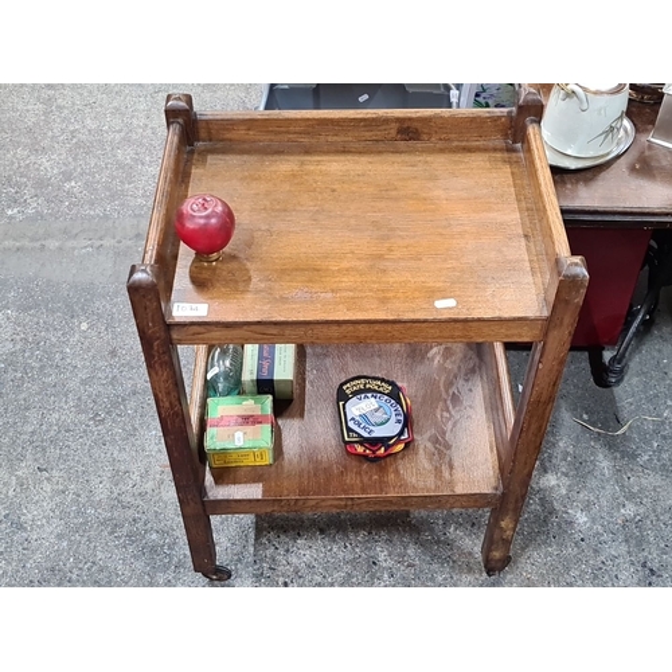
Judging from the image, how far is the cream ceramic pitcher located at (585,118) from the wooden trolley leg located at (534,413)? Answer in m. Format: JSON
Answer:
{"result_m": 0.58}
Judging from the image, how far is the red and yellow box located at (239,430) from the trolley top shelf located at (363,227)? Answer in m. Format: JSON
Answer:
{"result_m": 0.42}
Judging from the image, how far is the wooden serving trolley located at (366,301) from the trolley lower shelf located at (399,477)? Answer in m. Format: JSON
Answer:
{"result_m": 0.42}
Judging from the image, how far is point (382,558) from point (636,206)? Answer in m. Format: JSON
Answer:
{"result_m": 0.75}
Judging from the image, how far is point (333,237) from point (363,253)? Answer in m. Format: JSON
Answer:
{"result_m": 0.05}
Which lies at a shorter distance from the camera: the wooden serving trolley or the cream ceramic pitcher? Format: JSON
Answer:
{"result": "wooden serving trolley"}
Estimate the distance between the camera and the wooden trolley leg located at (534,413). Answer in m. Format: JSON
Answer:
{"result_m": 1.95}
